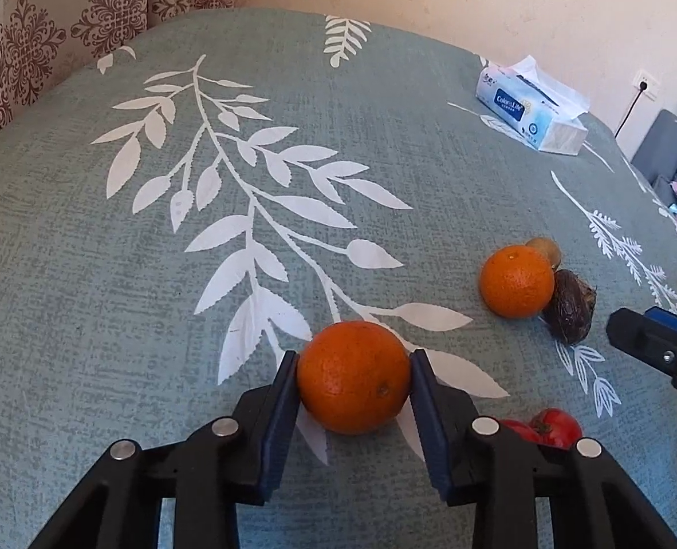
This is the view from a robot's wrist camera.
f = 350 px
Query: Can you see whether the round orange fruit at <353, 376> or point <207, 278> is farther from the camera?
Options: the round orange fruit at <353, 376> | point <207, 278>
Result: point <207, 278>
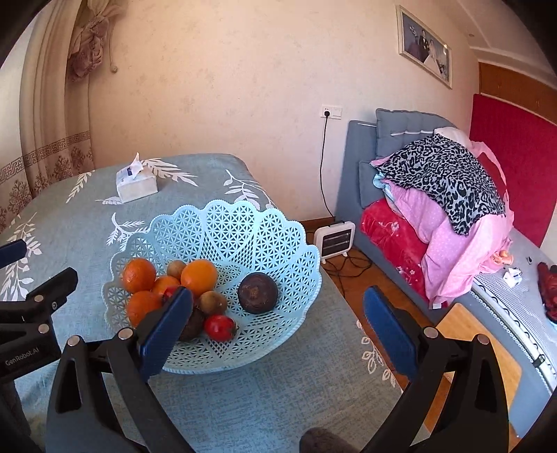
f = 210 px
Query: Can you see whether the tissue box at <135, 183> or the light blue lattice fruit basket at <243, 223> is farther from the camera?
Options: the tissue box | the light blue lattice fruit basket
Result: the tissue box
